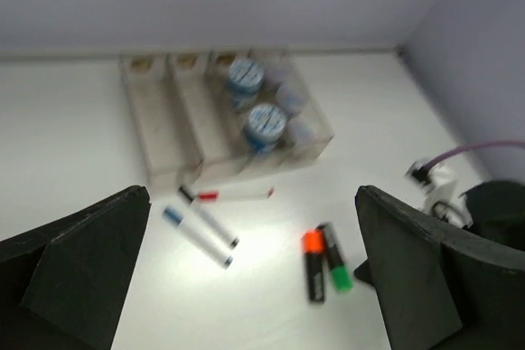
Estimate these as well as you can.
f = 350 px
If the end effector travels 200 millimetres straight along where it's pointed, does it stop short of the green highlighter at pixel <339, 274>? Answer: no
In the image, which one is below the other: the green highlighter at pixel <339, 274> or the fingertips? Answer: the green highlighter at pixel <339, 274>
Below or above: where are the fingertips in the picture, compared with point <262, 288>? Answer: above
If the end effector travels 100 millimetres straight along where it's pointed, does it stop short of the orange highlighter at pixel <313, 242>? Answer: yes
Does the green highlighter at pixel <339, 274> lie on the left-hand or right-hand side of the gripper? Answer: right
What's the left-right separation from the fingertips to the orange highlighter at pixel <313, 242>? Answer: right 81 millimetres
